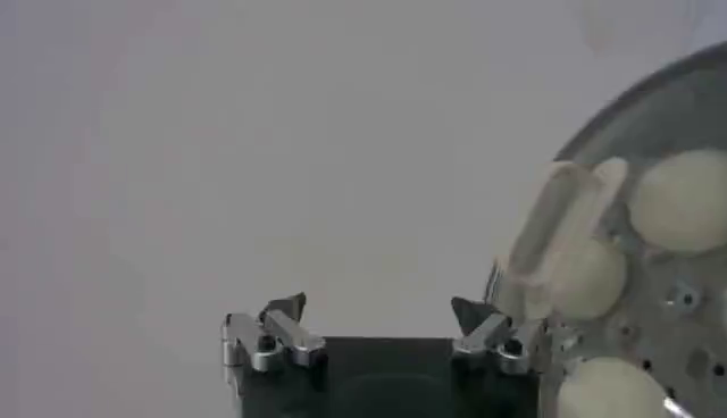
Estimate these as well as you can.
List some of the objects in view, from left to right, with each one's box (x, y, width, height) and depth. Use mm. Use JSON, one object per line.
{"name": "round transparent egg cooker", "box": [487, 44, 240, 374], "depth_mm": 323}
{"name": "white egg", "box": [550, 239, 77, 81], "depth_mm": 313}
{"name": "white egg", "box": [628, 150, 99, 102], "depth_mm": 271}

